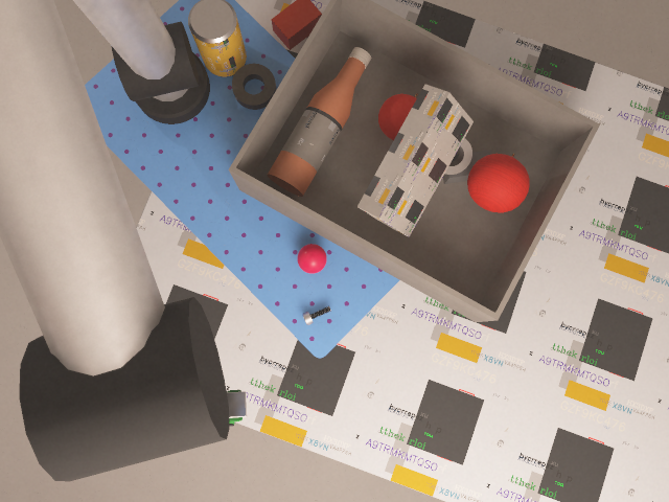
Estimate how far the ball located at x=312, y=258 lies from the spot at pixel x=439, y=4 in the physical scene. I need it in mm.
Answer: 1160 mm
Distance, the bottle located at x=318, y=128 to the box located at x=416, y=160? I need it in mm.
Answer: 173 mm
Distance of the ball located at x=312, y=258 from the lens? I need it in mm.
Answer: 912 mm
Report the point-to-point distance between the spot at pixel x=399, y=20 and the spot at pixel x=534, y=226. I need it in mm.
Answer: 335 mm
